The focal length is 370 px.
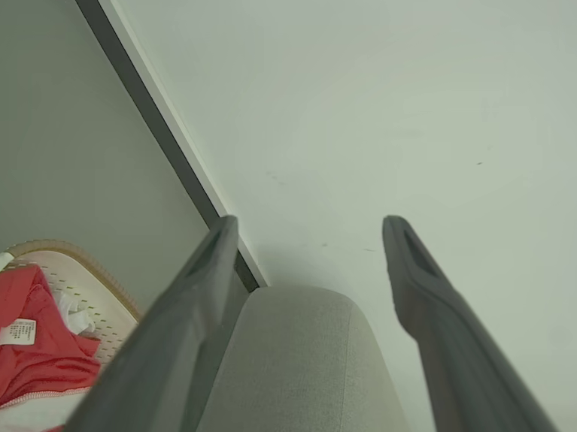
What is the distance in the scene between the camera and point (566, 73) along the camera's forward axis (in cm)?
50.6

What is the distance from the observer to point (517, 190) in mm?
624

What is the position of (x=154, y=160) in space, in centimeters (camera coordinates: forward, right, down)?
(75.8, -26.8, -11.3)

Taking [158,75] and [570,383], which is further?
[570,383]

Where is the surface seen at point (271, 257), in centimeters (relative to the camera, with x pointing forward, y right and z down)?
(88.9, -3.7, 9.9)

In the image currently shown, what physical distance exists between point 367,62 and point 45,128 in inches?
19.56

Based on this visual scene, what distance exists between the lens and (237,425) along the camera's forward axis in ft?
1.894

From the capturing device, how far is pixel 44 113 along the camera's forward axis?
1.795 feet

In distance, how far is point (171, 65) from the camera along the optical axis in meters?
0.685

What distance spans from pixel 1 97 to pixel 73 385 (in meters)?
0.381

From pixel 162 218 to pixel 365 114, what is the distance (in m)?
0.446

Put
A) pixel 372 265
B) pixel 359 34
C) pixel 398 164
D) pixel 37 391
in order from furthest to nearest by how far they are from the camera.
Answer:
pixel 372 265, pixel 398 164, pixel 359 34, pixel 37 391

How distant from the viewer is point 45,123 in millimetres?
545

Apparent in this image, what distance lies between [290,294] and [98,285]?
468 mm

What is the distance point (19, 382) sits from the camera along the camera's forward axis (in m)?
0.393

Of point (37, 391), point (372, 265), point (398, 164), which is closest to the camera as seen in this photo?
point (37, 391)

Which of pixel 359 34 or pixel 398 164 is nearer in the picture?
pixel 359 34

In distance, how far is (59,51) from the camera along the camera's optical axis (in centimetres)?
57.7

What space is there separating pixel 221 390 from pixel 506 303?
0.609 metres

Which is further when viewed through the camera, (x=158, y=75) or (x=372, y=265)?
(x=372, y=265)

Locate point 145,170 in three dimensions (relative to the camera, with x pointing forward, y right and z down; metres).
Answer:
(0.730, -0.275, -0.089)

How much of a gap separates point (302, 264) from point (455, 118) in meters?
0.461

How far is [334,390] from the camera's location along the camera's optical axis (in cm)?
60.7
